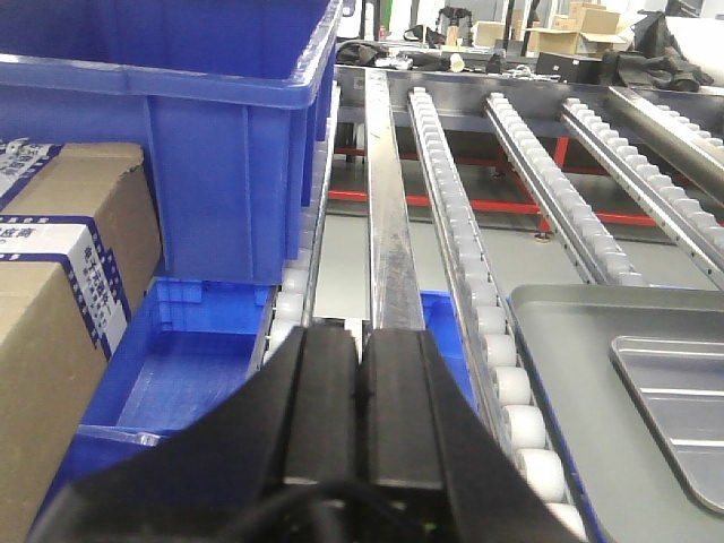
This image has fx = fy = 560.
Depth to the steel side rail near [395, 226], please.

Its depth is about 585 mm.

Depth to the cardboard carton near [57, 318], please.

Its depth is about 282 mm.

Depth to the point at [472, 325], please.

Its depth is about 452 mm.

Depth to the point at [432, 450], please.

Its depth is about 78 mm.

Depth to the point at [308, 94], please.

Its depth is about 361 mm.

